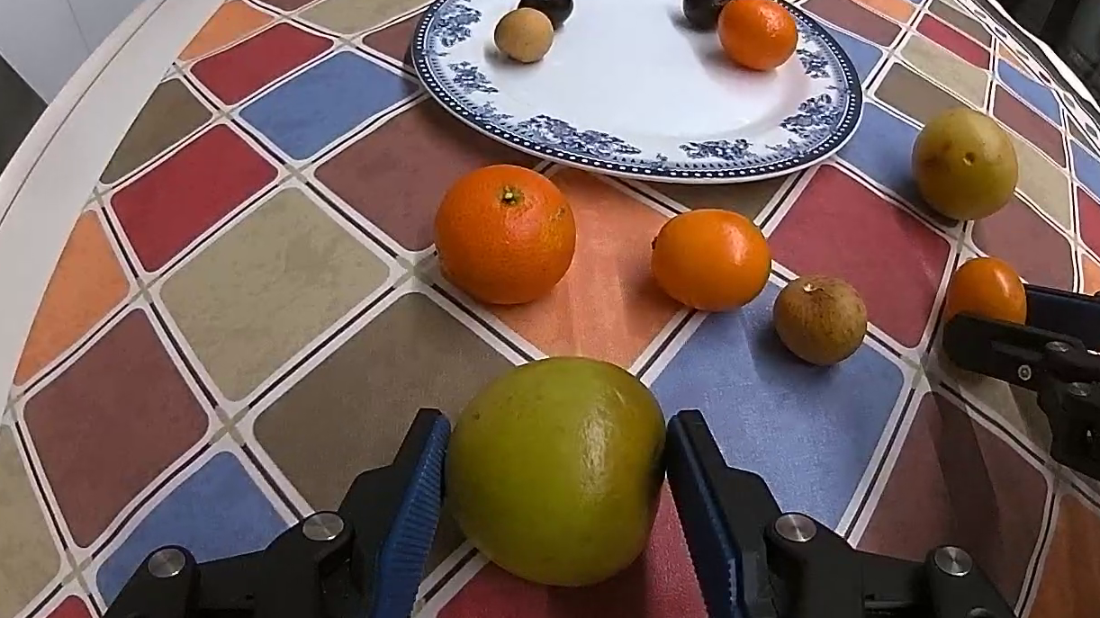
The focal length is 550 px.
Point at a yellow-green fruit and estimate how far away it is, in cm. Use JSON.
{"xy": [965, 163], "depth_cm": 16.8}
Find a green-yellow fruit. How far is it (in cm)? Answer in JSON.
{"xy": [557, 469], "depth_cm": 9.5}
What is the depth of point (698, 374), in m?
0.153
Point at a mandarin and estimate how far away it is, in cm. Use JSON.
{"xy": [756, 31], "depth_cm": 22.8}
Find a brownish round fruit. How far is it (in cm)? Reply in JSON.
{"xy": [820, 317], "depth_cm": 14.1}
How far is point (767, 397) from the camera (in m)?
0.149
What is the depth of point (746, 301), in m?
0.157
